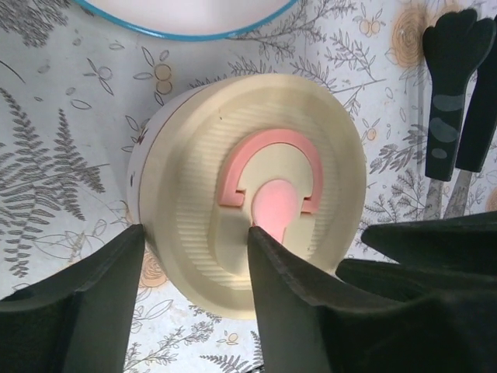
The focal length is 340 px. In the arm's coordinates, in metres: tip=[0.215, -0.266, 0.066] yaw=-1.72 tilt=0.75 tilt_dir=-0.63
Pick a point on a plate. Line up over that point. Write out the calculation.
Plate: pixel (179, 19)
Where the gripper would land: (196, 232)
Gap right in the image ≈ 0.007 m (as if seen from straight overhead; perspective puts the point's pixel left of the landing spot)
Gap up in the image ≈ 0.098 m
Image right, in the arm's axes = (cos(yaw), sin(yaw)) = (cos(-1.72), sin(-1.72)) = (-0.149, -0.989)
Image up, in the arm's axes = (-sin(yaw), cos(yaw)) = (0.989, -0.149)
Move = gap right · image right + gap up · image up = 0.007 · (-0.149, -0.989) + 0.098 · (0.989, -0.149) = (0.096, -0.022) m
Goal = tip + move = (0.215, -0.266) + (0.096, -0.022) = (0.311, -0.288) m
Length of the move = √(0.096² + (-0.022)²) = 0.098 m
Lined up already (within 0.02 m)? 0.098 ≥ 0.02, so no
